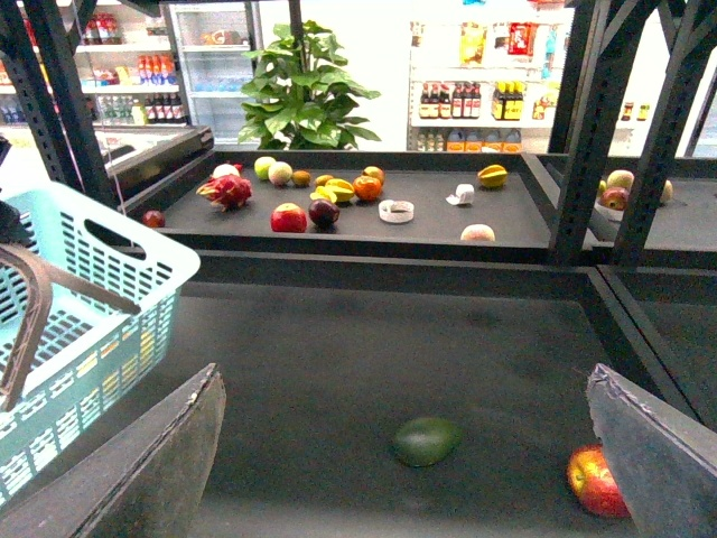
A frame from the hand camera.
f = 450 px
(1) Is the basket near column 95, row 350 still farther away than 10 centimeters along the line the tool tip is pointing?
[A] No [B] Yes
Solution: B
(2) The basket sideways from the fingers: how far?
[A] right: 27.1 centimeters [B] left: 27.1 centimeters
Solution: B
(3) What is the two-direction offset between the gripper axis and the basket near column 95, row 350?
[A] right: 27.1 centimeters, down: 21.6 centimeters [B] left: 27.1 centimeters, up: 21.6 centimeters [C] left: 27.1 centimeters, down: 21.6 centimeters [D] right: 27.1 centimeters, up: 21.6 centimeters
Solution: C
